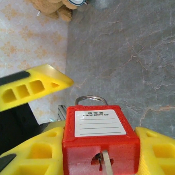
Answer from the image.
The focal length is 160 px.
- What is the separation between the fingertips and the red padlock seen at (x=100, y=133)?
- 1.6 cm
